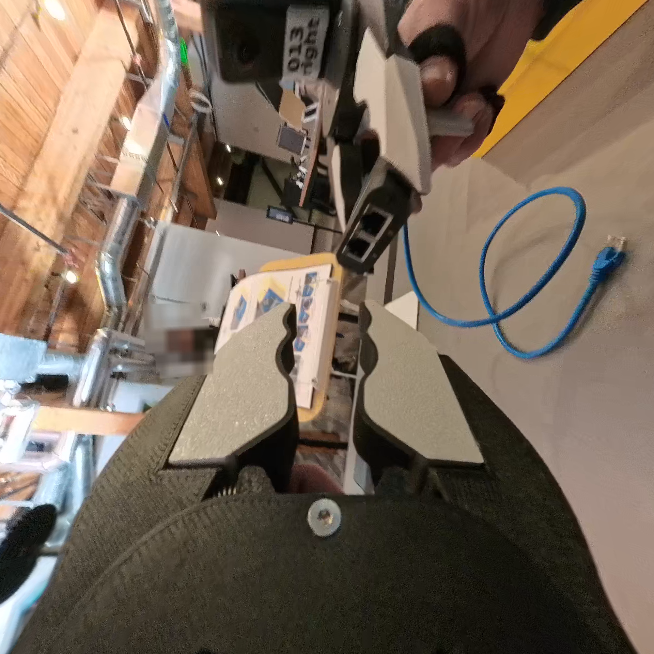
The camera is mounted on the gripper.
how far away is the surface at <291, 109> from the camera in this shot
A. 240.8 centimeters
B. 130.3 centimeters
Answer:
A.
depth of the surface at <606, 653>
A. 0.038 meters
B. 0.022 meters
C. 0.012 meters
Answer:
A.
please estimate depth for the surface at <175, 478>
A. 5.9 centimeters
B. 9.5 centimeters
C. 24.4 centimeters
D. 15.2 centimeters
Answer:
A.
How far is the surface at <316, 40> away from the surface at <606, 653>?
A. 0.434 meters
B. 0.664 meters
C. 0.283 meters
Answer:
C.
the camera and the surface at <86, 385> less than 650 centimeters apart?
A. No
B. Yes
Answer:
B.
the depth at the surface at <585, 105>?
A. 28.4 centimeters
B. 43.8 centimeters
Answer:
A.
